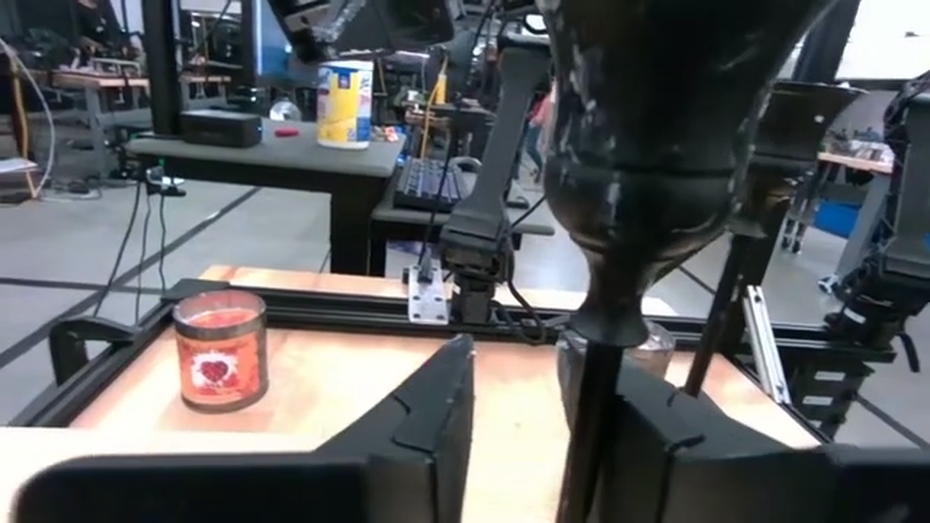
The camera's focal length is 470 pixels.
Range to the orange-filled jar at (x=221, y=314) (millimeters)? 423
